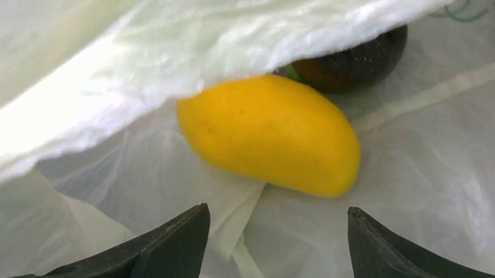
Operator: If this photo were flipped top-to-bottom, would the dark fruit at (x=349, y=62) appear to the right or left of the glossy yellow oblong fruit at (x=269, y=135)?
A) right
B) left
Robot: A
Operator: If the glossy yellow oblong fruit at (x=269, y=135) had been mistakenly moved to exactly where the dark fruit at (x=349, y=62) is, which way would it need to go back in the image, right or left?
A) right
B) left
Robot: B
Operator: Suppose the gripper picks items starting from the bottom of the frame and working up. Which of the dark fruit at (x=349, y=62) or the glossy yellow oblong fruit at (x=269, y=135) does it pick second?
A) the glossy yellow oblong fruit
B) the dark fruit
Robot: B
